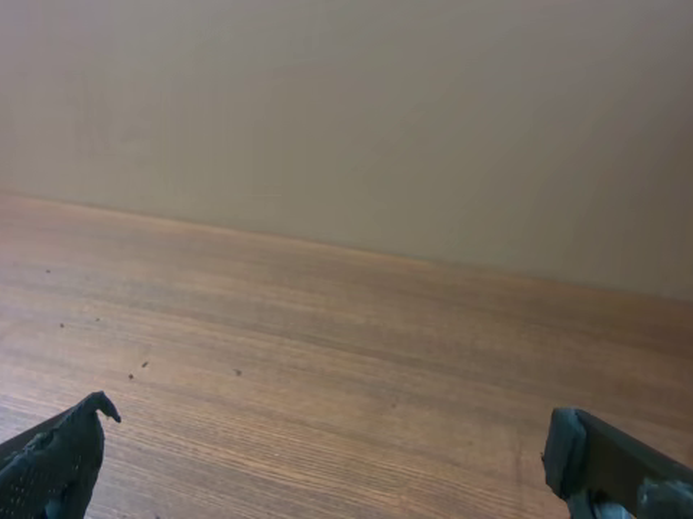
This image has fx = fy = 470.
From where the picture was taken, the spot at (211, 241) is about 62.9 cm away.
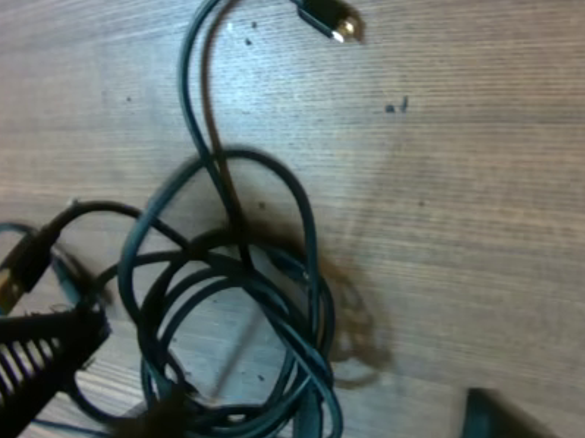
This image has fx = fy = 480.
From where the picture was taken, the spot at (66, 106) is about 32.2 cm away.
